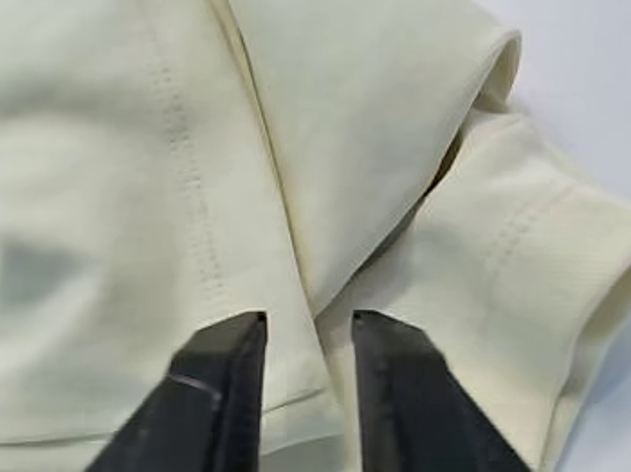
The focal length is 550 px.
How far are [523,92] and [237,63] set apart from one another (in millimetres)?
67

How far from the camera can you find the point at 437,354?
82mm

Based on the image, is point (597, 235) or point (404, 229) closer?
point (597, 235)

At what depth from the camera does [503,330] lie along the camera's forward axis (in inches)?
4.02

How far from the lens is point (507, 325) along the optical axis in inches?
3.96

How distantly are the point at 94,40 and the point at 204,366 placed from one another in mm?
93

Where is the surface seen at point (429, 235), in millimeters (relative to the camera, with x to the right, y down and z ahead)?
(24, 0, 113)

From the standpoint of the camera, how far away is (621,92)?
0.123m

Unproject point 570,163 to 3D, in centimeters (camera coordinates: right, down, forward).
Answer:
(5.4, -1.5, 11.9)

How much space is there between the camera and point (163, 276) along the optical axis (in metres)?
0.115

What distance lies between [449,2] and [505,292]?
0.058 meters

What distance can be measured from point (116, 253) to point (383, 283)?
58 mm

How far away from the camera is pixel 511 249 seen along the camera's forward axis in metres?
0.097

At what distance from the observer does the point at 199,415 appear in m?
0.063

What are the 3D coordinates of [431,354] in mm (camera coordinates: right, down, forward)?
(18, 18, 81)

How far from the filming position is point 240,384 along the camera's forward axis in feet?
0.233

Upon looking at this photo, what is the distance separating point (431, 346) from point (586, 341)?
3.3 cm

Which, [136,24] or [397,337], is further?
[136,24]

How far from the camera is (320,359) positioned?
0.351 feet

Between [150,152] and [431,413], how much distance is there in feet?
0.288
